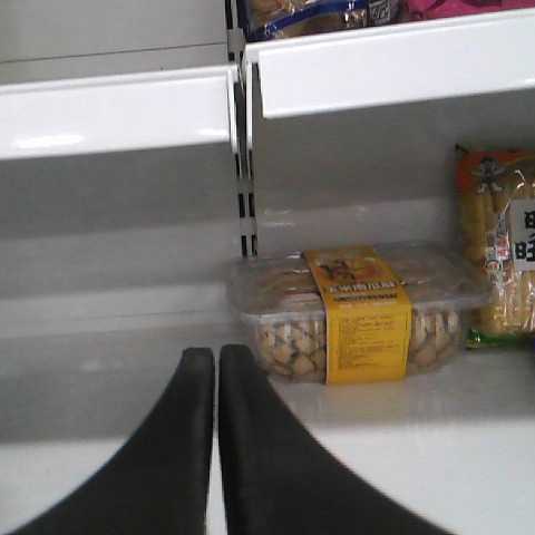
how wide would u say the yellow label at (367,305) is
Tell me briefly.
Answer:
That'd be about 0.071 m.
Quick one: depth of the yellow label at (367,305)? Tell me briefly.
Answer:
Somewhere near 0.481 m.
